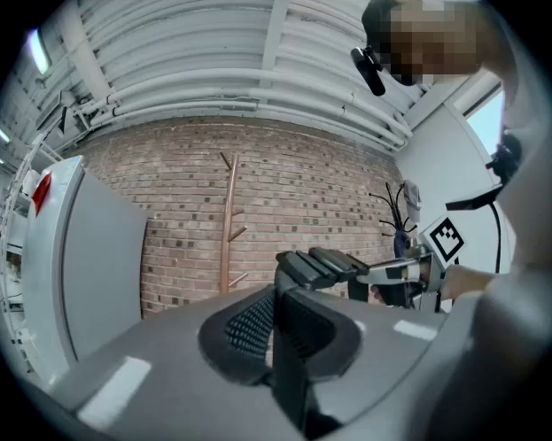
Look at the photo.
**What's the distance from my viewpoint to pixel (267, 242) in mm?**
821

**What's the distance from my viewpoint to pixel (241, 158) in mm?**
963

**What's the distance from my viewpoint to pixel (239, 268) in mm?**
747

**What's the distance from my viewpoint to pixel (329, 160) in mm?**
1131

